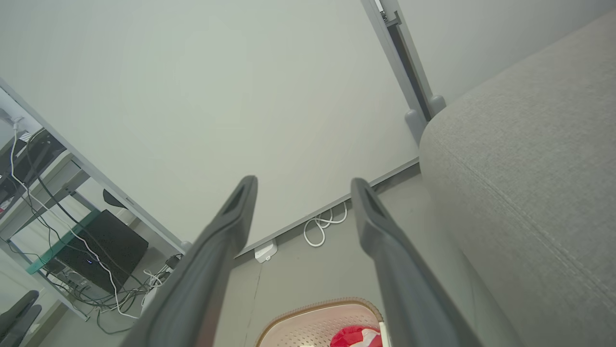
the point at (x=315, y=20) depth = 59.2 cm
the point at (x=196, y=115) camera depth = 70.6 cm
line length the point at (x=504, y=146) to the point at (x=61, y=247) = 217.2 cm
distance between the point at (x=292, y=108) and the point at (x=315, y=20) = 23.3 cm
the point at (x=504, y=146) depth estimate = 27.4 cm
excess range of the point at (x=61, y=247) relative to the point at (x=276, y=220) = 50.2 cm
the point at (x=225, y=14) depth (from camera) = 58.2 cm
